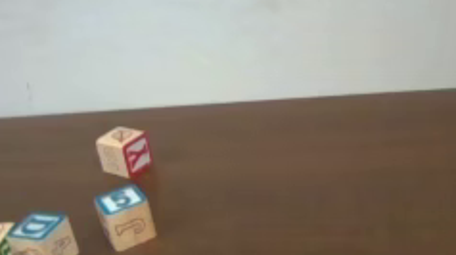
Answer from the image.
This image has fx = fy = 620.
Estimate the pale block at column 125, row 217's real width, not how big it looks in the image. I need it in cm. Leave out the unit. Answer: 3.3
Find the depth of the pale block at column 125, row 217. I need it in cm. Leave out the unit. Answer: 42.5
